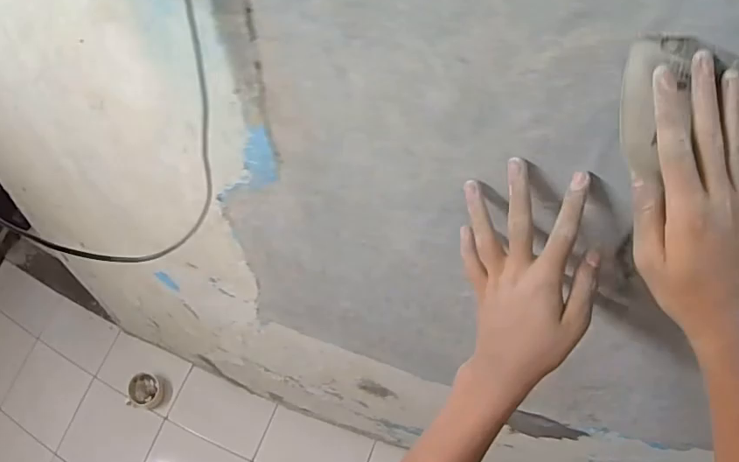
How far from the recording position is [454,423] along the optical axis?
391 millimetres

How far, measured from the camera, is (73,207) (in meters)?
0.908

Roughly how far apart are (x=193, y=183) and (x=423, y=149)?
315mm

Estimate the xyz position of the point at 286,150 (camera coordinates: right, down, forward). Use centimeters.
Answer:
(-7.8, -7.5, 49.9)

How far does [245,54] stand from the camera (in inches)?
16.33

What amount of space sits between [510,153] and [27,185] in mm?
969

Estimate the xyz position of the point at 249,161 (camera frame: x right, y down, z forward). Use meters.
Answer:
(-0.121, -0.068, 0.531)

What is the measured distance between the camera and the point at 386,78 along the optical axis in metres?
0.387

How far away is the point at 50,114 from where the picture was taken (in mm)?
648

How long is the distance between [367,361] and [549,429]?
1.157 feet

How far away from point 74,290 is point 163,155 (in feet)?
4.413

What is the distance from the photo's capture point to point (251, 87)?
44.3 cm

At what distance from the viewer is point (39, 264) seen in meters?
1.710

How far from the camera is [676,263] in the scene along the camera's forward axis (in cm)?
28.8

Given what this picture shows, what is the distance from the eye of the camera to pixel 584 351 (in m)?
0.642

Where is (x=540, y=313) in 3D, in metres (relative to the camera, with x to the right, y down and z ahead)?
(0.127, 0.064, 0.389)
